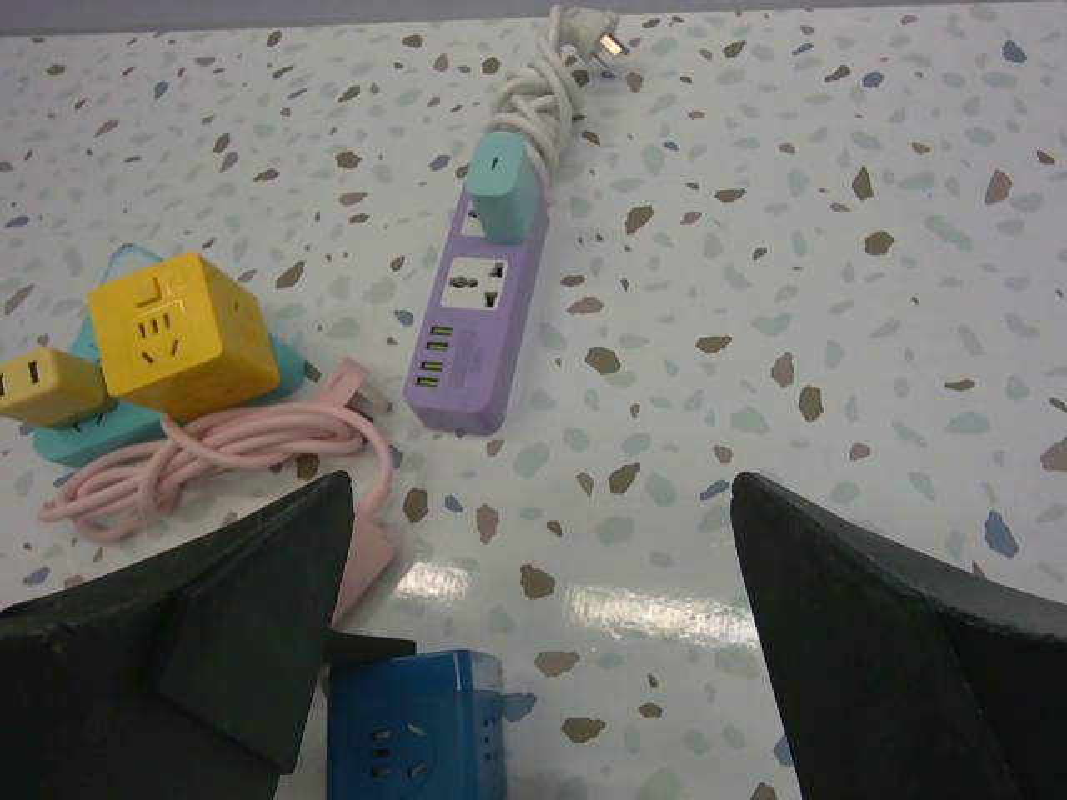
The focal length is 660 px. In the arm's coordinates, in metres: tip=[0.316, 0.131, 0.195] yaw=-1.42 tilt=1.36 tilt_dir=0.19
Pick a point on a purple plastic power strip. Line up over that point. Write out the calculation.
Purple plastic power strip: at (457, 387)
Spot straight below the gripper: (608, 626)
Error right in the picture: about -0.070 m
Error up in the picture: about 0.116 m
Picture right, in the arm's axes = (cos(yaw), sin(yaw)) = (cos(-1.42), sin(-1.42)) = (0.150, -0.989)
Picture up, in the arm's axes = (-sin(yaw), cos(yaw)) = (0.989, 0.150)
Move = error right * picture right + error up * picture up = -0.070 * (0.150, -0.989) + 0.116 * (0.989, 0.150) = (0.104, 0.087) m
New position = tip + move = (0.316, 0.131) + (0.104, 0.087) = (0.420, 0.218) m
Length of the move = sqrt(0.104^2 + 0.087^2) = 0.136 m
Lined up to begin with (within 0.02 m)? 0.136 >= 0.02, so no
